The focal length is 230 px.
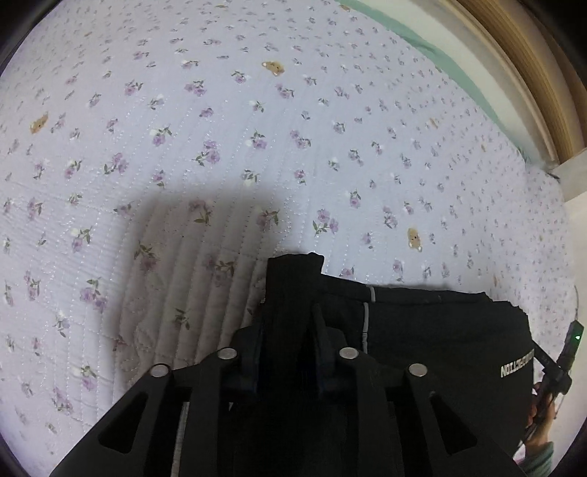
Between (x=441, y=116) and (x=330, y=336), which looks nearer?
(x=330, y=336)

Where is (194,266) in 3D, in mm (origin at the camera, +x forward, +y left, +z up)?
(120, 53, -10)

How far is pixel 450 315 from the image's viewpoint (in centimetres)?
16.0

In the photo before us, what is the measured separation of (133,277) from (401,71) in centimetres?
41.7

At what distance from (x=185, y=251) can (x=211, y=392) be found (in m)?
0.082

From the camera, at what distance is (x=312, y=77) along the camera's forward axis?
0.175 metres

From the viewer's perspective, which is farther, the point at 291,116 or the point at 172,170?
the point at 291,116

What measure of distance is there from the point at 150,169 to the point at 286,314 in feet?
0.394

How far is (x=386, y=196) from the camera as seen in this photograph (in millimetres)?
183

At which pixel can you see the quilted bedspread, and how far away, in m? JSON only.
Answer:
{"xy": [257, 128], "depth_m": 0.147}

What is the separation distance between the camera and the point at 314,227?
15.3cm

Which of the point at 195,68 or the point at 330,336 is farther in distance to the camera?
the point at 195,68

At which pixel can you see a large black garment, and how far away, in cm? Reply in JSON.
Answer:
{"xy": [440, 338], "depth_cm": 15.5}

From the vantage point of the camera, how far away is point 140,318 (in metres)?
0.106

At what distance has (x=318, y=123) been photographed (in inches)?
6.57

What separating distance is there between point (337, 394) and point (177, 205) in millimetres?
126

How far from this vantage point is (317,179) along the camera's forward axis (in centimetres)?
15.9

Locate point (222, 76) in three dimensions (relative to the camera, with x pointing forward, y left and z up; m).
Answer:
(0.143, 0.056, 0.145)

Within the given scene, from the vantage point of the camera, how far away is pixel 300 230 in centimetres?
14.8
